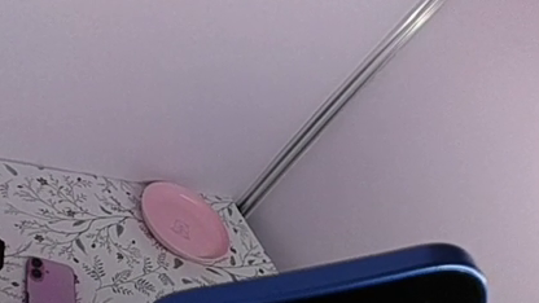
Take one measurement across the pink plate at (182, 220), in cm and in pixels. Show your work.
Physical size ~ 19.4 cm
Edge pixels: (147, 186), (220, 258)
Size in the image = sqrt((220 - 147)**2 + (258 - 186)**2) = 103 px
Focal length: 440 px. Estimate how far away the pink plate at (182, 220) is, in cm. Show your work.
Distance = focal length * physical size / size in the image = 440 * 19.4 / 103 = 82.9 cm
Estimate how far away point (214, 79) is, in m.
0.746
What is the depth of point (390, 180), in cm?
89.8
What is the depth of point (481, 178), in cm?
79.8
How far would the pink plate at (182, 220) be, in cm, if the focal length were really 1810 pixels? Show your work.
Distance = focal length * physical size / size in the image = 1810 * 19.4 / 103 = 340.9 cm
